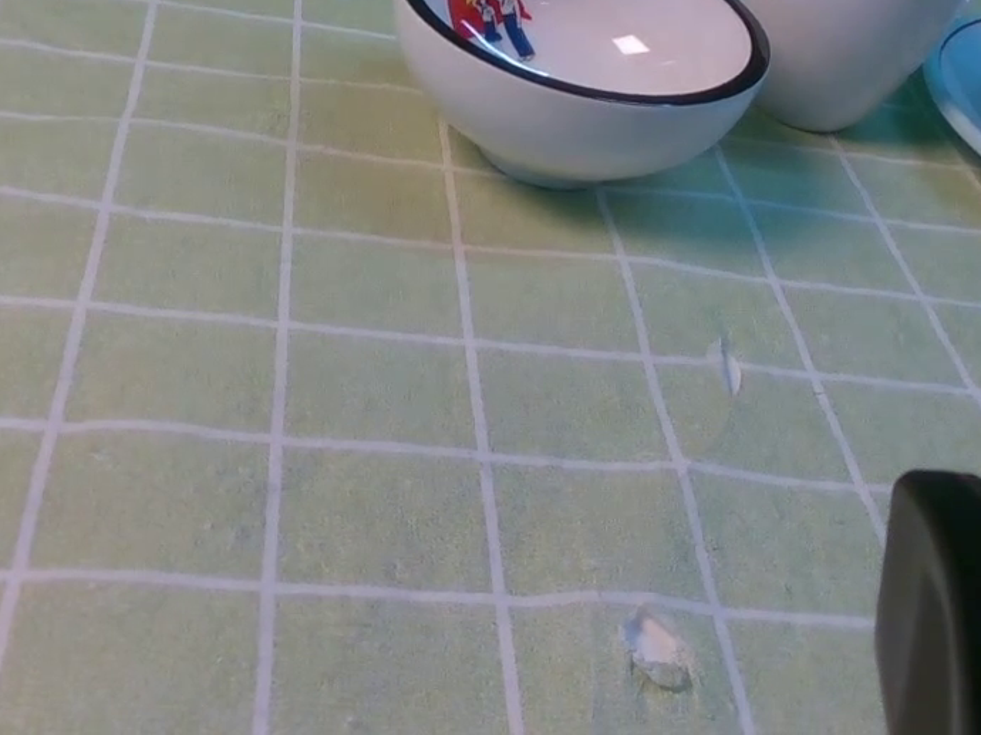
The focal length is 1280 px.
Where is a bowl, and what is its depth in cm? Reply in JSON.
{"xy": [583, 50], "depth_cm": 42.5}
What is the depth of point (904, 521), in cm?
11.1
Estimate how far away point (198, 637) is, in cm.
24.0
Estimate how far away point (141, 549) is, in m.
0.25
